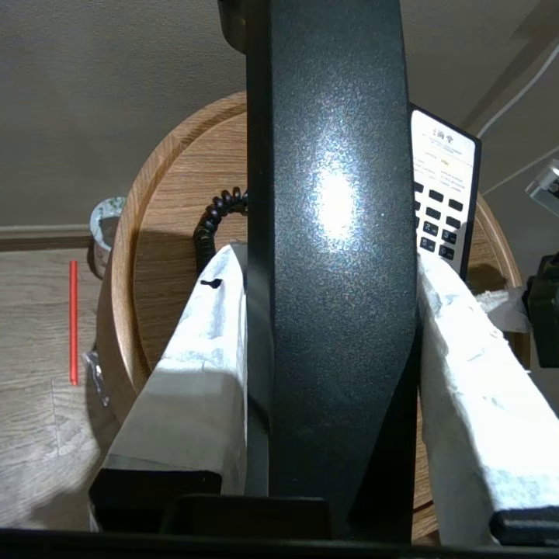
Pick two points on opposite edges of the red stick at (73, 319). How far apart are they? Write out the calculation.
Physical size ≈ 23.5 cm
Edge pixels: (73, 260), (73, 385)
Apparent size = 385 − 260 = 125 px
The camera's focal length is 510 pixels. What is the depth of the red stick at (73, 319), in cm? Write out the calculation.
Distance from the camera = focal length × physical size / apparent size = 510 × 23.5 / 125 = 95.9 cm
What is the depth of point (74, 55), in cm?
49.7
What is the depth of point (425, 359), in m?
0.09
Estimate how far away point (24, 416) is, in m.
0.81
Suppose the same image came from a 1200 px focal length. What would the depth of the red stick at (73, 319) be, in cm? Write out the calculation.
Distance from the camera = focal length × physical size / apparent size = 1200 × 23.5 / 125 = 225.6 cm
